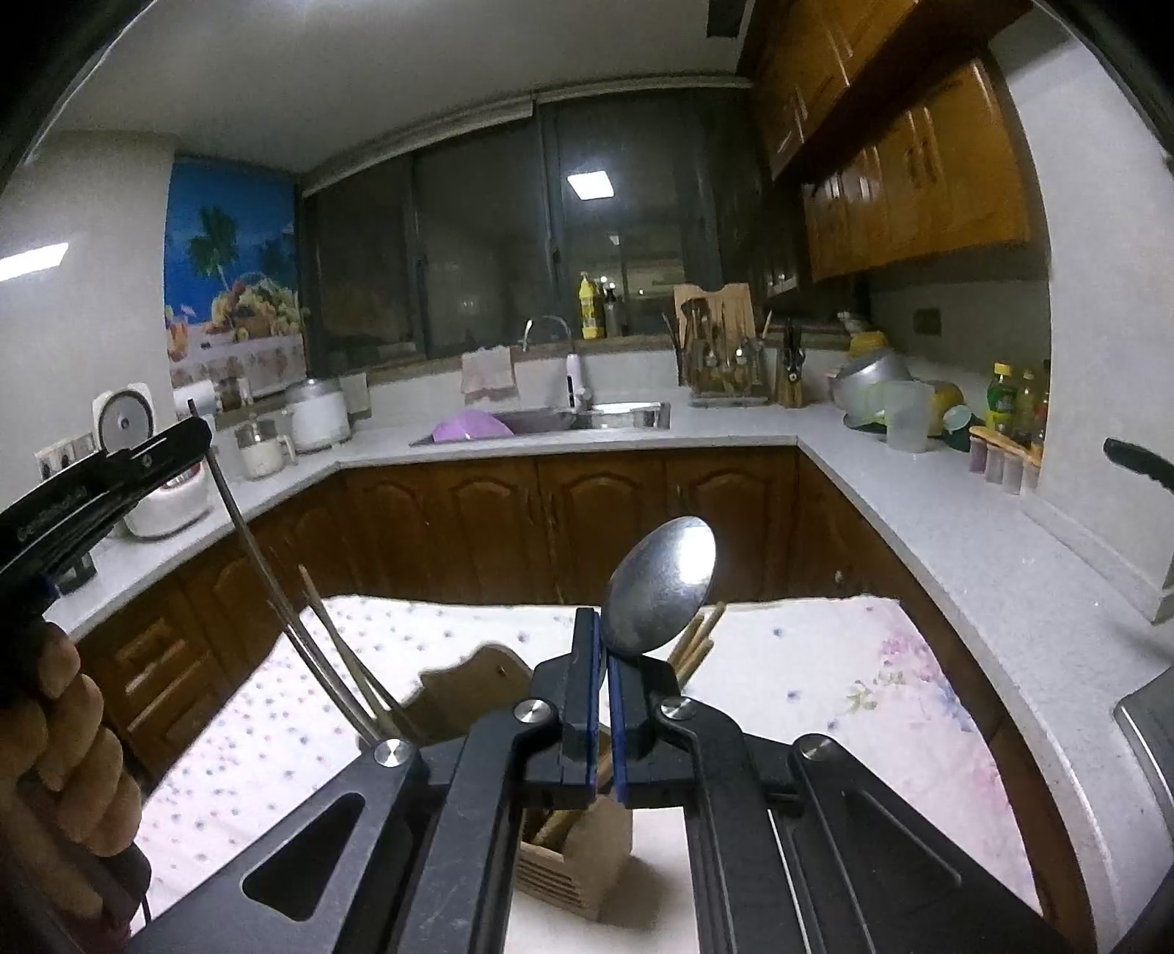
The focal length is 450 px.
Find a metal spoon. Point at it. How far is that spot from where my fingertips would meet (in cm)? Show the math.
Where the fingertips would meet: at (599, 628), depth ≈ 12.9 cm
Metal spoon: at (658, 588), depth ≈ 9.9 cm
Ahead = object depth - fingertip depth = 9.9 - 12.9 = -3.0 cm
Right of the fingertips ≈ 1.3 cm
Down from the fingertips ≈ -1.8 cm
Total distance = √(ahead² + right² + down²) = √((-3.0)² + 1.3² + (-1.8)²) = 3.7 cm
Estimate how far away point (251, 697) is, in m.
0.387
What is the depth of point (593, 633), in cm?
10.8
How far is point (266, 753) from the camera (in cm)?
31.6
